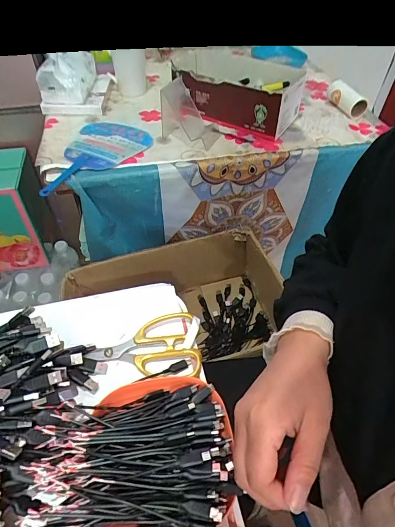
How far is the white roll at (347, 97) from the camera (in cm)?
80.4
